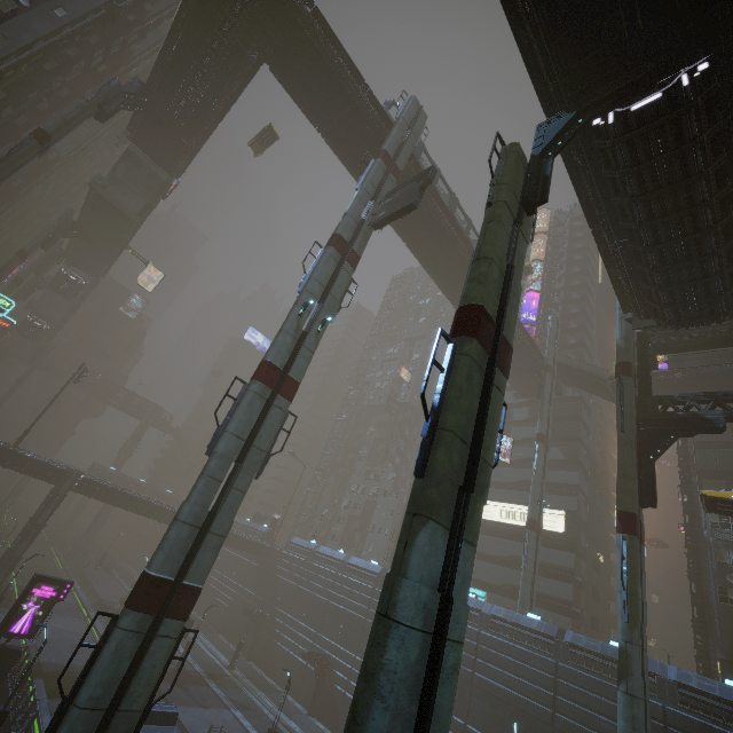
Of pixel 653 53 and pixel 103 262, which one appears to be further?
pixel 103 262

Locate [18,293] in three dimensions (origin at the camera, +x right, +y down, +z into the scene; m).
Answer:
(-54.09, -11.32, 57.03)

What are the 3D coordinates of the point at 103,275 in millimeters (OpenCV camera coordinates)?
(-42292, -14650, 58969)

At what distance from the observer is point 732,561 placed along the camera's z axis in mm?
31094

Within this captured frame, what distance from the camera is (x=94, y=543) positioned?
259 feet

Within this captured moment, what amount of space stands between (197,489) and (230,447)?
6.38ft

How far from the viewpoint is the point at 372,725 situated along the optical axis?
5523 mm

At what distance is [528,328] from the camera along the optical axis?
2426 inches

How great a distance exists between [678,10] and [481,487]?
593 inches

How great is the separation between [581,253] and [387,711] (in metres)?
71.5

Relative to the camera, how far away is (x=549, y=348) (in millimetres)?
44781

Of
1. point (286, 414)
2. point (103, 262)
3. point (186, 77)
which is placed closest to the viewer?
point (286, 414)

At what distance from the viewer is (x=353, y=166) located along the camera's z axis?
31578mm

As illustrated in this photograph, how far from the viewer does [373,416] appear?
77438 millimetres

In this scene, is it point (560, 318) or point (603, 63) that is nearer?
point (603, 63)

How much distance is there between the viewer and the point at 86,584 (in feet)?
164

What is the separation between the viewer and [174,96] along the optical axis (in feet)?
104

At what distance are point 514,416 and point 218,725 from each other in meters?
45.6

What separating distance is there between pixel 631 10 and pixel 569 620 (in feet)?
148

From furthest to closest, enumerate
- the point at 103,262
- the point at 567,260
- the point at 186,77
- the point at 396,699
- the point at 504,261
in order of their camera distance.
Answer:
the point at 567,260, the point at 103,262, the point at 186,77, the point at 504,261, the point at 396,699

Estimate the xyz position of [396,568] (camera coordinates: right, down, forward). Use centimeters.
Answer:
(56, 373, 675)

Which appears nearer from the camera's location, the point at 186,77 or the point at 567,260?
the point at 186,77

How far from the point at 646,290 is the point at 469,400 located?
51.3ft
